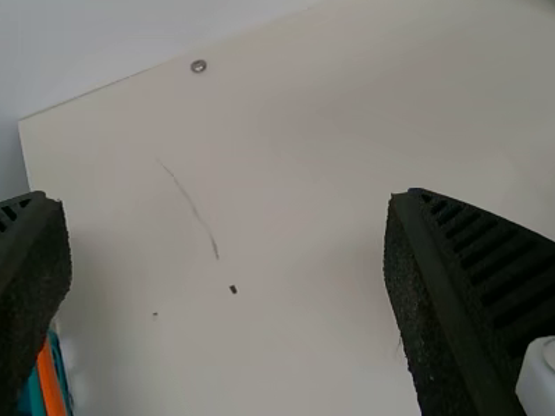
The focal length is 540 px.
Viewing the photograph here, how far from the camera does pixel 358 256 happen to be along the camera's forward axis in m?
0.392

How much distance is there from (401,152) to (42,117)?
1.028 feet

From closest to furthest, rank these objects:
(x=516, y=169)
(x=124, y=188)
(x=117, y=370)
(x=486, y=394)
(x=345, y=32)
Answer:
1. (x=486, y=394)
2. (x=117, y=370)
3. (x=516, y=169)
4. (x=124, y=188)
5. (x=345, y=32)

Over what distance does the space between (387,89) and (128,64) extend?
226 mm

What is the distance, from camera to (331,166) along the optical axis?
1.389 ft

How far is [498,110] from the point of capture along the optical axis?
0.428 metres

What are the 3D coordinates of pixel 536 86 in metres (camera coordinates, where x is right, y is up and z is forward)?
(0.208, 0.098, 0.433)

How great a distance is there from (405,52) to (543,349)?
42.5 cm

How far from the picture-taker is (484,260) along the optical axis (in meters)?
0.096

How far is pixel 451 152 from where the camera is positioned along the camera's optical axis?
41.7cm

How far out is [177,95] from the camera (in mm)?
468

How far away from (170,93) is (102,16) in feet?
0.287

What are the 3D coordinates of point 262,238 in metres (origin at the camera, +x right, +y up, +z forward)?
(-0.011, -0.022, 0.406)

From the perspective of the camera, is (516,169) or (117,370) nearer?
(117,370)

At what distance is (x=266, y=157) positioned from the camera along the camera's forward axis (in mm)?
433

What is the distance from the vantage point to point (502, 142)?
1.365 feet

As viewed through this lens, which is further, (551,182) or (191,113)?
(191,113)

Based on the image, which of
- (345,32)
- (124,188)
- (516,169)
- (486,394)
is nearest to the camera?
(486,394)

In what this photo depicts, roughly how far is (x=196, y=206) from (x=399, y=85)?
19.4 centimetres

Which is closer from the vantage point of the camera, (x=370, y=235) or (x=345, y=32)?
(x=370, y=235)

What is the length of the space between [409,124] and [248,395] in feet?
0.771

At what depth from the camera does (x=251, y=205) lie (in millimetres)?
418

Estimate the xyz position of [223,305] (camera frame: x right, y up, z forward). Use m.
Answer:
(-0.038, -0.068, 0.388)
